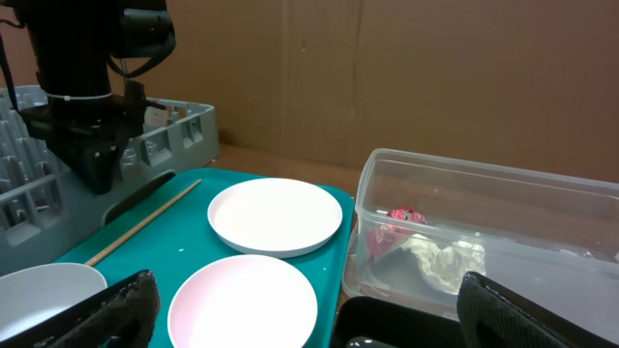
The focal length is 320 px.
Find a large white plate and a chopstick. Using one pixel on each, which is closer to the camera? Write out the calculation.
Large white plate: at (274, 216), depth ≈ 45.3 cm
Chopstick: at (119, 242), depth ≈ 38.5 cm
Compare the depths: 38.5 < 45.3
Answer: chopstick
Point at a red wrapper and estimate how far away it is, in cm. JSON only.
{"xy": [383, 238], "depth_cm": 30.4}
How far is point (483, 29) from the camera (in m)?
0.478
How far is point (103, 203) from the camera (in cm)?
40.7
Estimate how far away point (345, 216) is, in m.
0.456
